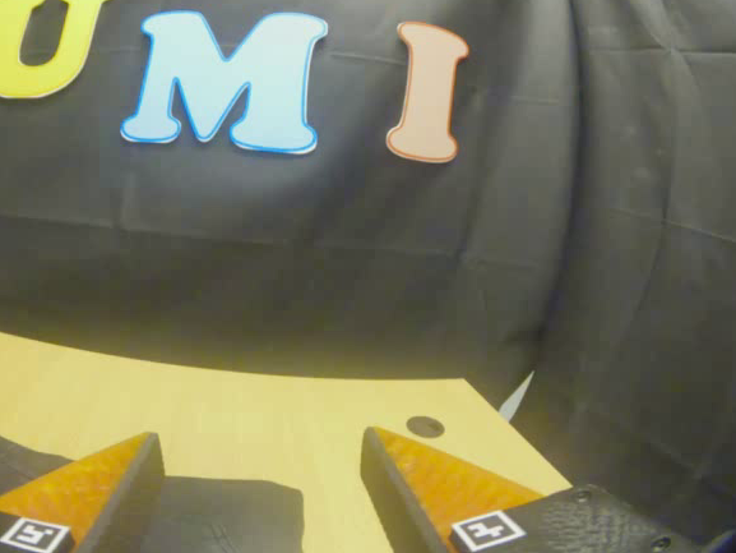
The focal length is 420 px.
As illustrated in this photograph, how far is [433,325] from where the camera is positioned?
829 mm

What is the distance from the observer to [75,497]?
0.252 ft

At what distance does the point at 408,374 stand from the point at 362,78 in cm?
66.3

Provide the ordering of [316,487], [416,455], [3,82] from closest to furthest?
[416,455]
[316,487]
[3,82]

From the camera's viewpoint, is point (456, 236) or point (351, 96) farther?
point (456, 236)

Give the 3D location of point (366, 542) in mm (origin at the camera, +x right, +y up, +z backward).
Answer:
(18, -267, -295)

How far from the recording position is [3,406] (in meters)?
0.307

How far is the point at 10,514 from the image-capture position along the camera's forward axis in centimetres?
5.6

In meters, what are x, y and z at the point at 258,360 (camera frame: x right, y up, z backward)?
(-0.200, -0.183, -0.736)

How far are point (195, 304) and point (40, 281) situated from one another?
31.4cm

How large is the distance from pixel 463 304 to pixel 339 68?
0.569 metres

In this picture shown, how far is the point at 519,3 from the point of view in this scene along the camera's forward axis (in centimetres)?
69.7

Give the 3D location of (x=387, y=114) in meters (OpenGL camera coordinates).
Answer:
(0.048, 0.332, -0.699)

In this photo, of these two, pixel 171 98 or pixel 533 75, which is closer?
pixel 171 98

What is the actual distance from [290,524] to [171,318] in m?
0.511

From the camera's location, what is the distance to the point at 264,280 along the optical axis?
2.305 feet

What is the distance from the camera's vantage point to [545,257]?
2.665ft

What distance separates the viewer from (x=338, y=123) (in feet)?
2.179

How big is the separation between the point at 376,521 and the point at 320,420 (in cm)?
19.4

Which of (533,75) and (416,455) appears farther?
(533,75)

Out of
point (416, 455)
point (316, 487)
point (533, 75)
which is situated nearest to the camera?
point (416, 455)

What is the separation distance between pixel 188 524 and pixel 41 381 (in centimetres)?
31.9

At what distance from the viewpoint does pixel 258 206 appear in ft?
2.163
